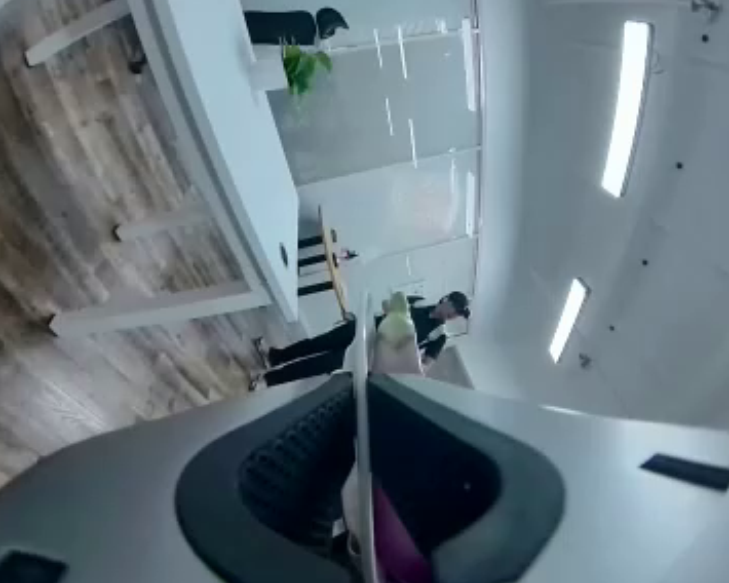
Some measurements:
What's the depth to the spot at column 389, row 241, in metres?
About 3.259 metres.
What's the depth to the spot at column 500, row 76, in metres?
About 2.141 metres.
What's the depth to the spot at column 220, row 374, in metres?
About 1.802 metres.
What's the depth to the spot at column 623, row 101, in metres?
About 1.394 metres.
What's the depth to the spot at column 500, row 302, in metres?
About 4.326 metres.
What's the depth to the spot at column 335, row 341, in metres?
About 2.403 metres.
